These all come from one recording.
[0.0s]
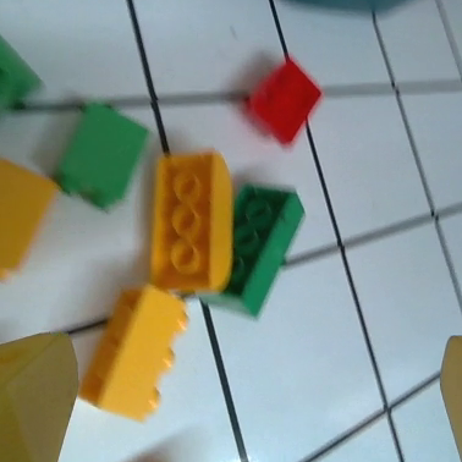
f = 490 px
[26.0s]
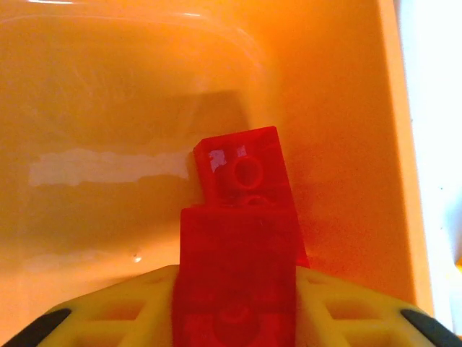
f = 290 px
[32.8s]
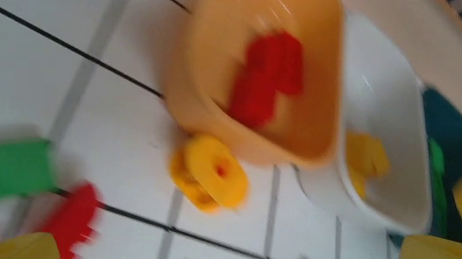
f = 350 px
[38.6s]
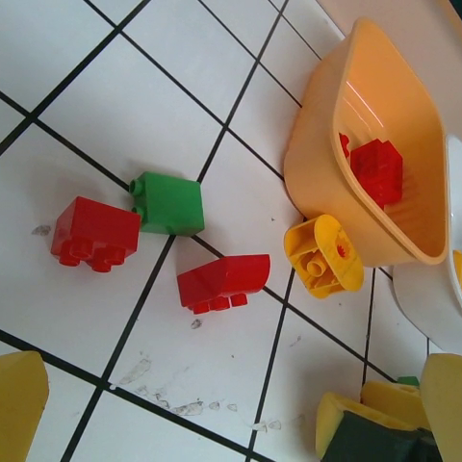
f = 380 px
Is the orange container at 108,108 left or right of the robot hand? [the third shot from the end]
Left.

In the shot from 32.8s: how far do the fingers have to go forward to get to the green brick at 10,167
~95 mm.

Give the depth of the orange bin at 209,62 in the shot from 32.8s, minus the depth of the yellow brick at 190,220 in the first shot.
104 mm.

